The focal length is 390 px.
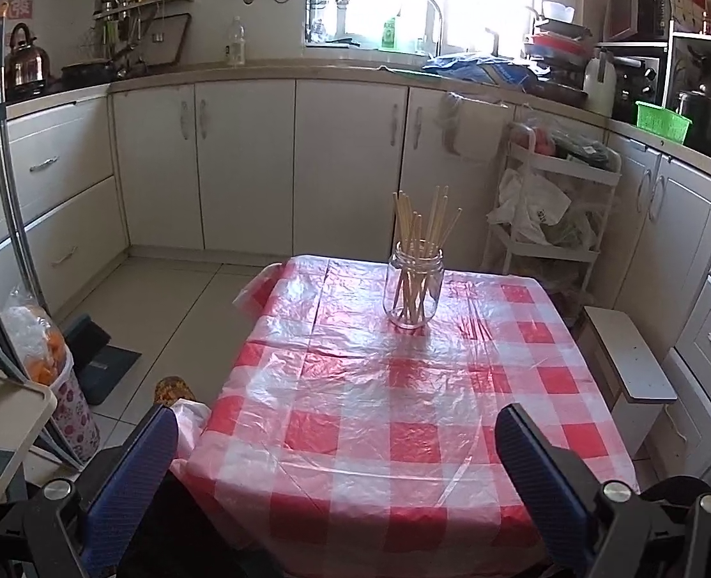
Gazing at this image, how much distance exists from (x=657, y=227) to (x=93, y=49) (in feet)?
7.93

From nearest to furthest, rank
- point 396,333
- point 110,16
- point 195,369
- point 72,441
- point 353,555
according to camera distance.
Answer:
point 353,555, point 396,333, point 72,441, point 195,369, point 110,16

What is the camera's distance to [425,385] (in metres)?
0.48

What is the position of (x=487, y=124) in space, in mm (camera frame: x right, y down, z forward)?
(400, -492, 1069)

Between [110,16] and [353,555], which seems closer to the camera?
[353,555]

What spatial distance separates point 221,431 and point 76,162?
1236mm

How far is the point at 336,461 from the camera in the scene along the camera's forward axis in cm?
37.2

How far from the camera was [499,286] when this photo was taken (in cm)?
71.1

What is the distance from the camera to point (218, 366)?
1074 mm

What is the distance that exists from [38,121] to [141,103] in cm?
43.6

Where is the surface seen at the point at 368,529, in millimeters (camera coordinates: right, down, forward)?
(15, 222, 317)

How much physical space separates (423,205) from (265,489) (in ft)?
3.84

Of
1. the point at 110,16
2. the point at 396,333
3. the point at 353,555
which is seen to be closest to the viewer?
the point at 353,555

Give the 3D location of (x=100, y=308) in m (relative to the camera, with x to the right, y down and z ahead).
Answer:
(-0.934, 0.068, 1.230)

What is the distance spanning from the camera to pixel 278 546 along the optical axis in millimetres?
328

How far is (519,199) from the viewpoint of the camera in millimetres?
1091

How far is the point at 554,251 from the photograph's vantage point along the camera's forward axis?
3.728ft

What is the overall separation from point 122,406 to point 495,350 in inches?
35.88

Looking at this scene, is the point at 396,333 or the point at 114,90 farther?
the point at 114,90

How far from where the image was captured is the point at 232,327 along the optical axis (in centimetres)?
122.7

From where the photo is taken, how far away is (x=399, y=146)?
1.25 meters

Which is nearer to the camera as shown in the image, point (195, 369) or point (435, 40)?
point (195, 369)

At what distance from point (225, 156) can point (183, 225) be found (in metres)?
0.35
